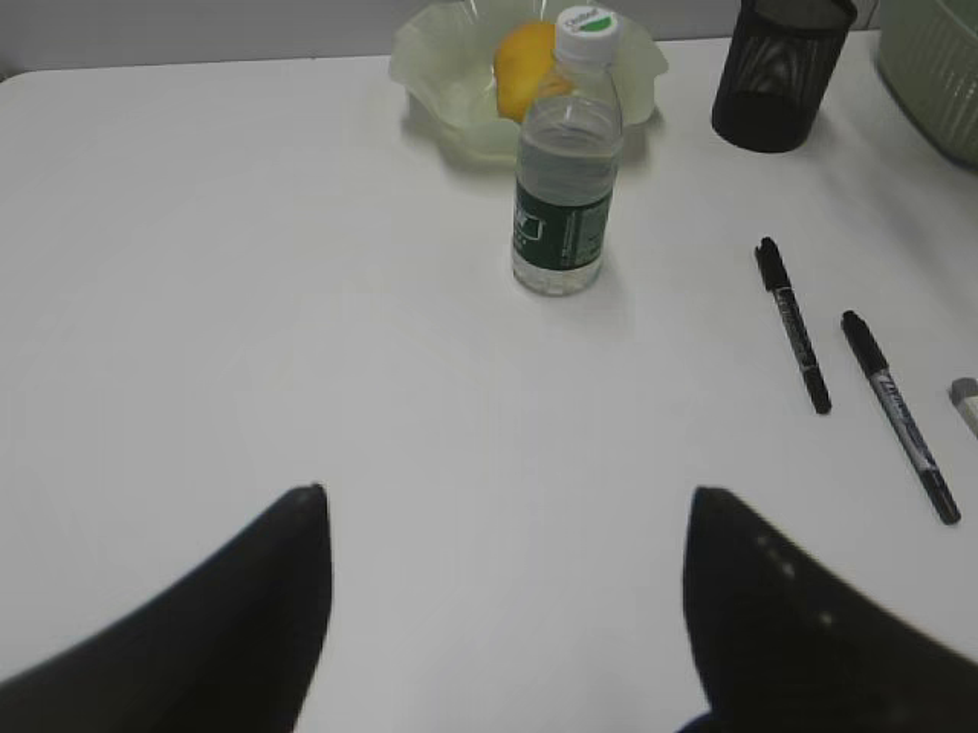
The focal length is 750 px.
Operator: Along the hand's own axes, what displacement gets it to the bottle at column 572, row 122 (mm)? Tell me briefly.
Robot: Go 39mm right, 40mm up and 316mm forward.
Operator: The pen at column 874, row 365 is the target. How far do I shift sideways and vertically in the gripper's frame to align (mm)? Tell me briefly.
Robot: The gripper should go 224mm right and 100mm down.
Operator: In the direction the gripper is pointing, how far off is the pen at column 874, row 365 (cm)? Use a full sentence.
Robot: Projected onto the approach axis, the distance from the fingertips to the pen at column 874, row 365 comes to 31.5cm.
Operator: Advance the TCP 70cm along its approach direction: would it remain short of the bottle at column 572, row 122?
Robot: No.
